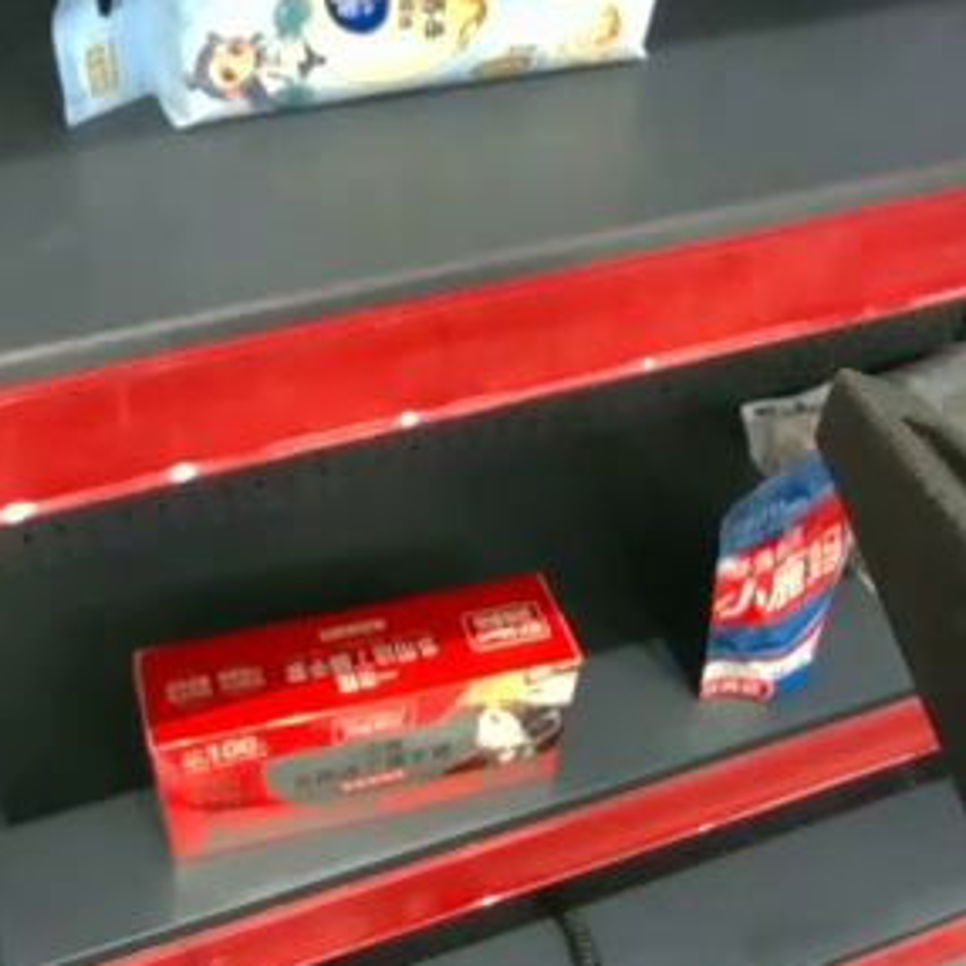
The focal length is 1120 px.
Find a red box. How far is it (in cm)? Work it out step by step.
Position in the image: (356, 714)
Edge pixels: (151, 757), (583, 661)
Size in pixels = sqrt((583 - 151)**2 + (757 - 661)**2) = 443 px
Real size ~ 23.8 cm
Depth = focal length * real size / size in pixels = 1120 * 23.8 / 443 = 60.2 cm
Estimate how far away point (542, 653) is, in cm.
61.2
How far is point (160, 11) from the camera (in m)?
0.42
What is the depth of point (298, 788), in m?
0.62
